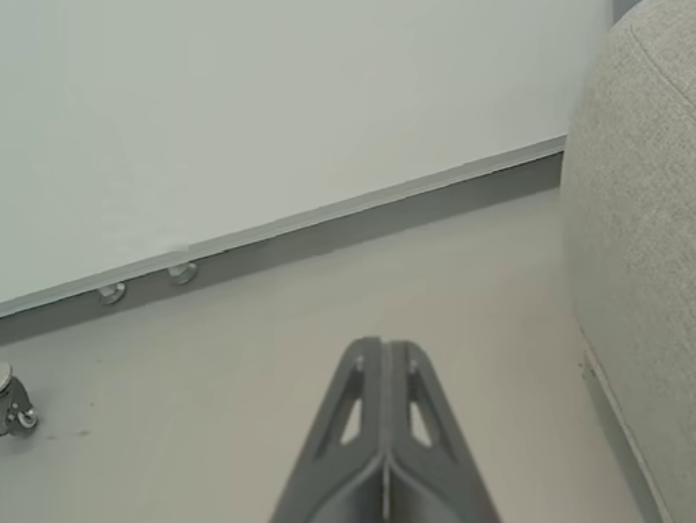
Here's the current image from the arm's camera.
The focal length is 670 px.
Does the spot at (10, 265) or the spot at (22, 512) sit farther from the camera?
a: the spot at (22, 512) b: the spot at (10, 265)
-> b
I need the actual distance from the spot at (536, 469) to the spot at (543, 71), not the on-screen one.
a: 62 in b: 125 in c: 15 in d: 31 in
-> c
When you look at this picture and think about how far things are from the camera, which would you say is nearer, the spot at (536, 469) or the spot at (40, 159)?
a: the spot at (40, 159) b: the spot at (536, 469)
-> b
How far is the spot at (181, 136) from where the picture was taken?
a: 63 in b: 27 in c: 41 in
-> b
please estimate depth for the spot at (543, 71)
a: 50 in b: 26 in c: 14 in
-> b
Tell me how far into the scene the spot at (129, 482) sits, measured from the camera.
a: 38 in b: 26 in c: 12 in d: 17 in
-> b
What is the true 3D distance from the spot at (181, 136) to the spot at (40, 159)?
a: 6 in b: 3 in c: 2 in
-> a
